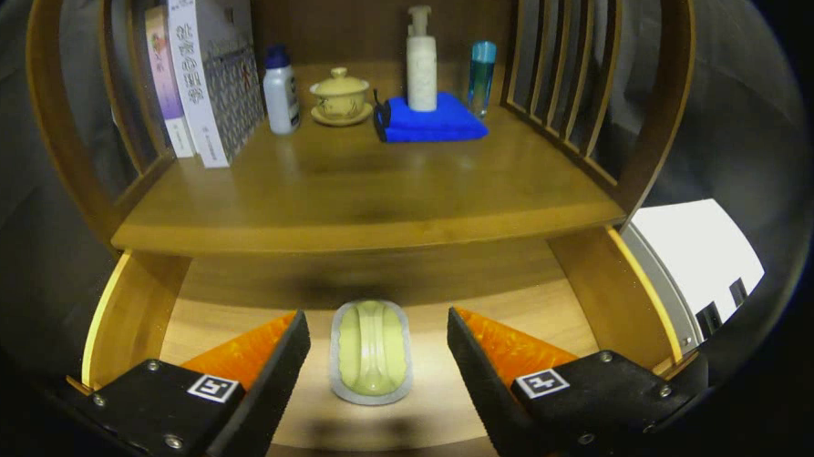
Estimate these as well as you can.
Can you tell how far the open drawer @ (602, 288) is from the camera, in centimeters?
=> 23.3
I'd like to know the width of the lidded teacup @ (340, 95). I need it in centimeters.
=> 7.0
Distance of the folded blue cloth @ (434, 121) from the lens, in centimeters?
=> 36.3
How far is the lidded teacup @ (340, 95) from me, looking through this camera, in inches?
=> 14.0
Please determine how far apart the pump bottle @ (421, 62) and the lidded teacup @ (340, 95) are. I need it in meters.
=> 0.126
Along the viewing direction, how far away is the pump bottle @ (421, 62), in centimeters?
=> 37.1
